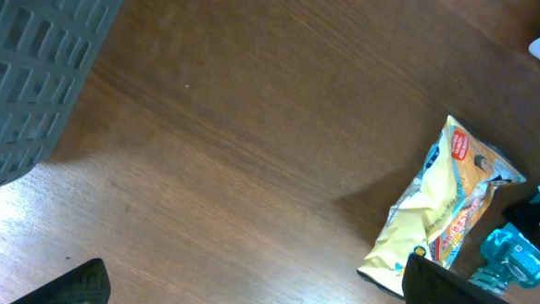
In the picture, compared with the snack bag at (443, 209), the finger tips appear lower.
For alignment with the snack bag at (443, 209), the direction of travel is right.
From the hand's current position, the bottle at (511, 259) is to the right.
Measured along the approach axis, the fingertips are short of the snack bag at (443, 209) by 20 cm.
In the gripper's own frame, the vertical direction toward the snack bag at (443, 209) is down.
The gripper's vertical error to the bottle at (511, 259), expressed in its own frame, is 17 cm down.
